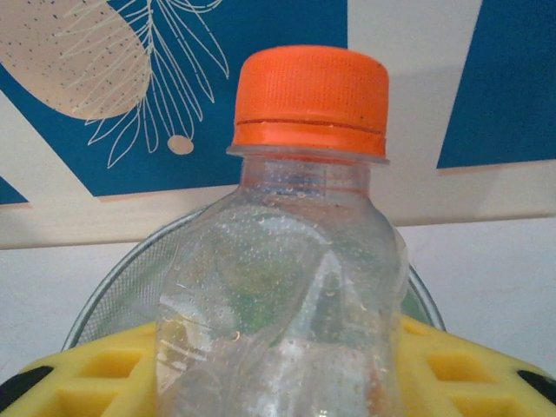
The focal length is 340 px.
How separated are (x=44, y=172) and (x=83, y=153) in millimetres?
91

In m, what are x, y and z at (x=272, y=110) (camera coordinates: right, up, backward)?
(-0.001, 0.020, -0.071)

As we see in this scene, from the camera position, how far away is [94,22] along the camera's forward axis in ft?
1.138

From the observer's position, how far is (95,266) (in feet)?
2.086

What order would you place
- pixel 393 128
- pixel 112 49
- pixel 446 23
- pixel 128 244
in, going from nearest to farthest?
pixel 446 23
pixel 112 49
pixel 393 128
pixel 128 244

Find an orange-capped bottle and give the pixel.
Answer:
(291,278)

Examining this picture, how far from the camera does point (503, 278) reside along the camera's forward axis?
500 mm

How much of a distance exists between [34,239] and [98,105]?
409 millimetres

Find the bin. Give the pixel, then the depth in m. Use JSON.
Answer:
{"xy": [109, 287], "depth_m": 0.272}

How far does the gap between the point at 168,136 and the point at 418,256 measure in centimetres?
42.0

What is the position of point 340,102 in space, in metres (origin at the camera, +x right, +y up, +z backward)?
(0.013, 0.021, -0.069)

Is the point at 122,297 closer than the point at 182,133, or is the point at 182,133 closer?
the point at 122,297

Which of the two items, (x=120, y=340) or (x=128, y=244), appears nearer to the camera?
(x=120, y=340)

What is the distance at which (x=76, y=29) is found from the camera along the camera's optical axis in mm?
353

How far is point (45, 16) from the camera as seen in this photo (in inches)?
13.55

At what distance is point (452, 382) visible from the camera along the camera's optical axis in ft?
0.198

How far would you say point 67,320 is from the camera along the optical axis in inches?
22.58

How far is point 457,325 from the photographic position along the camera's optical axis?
0.470 m

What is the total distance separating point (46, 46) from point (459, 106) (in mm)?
474
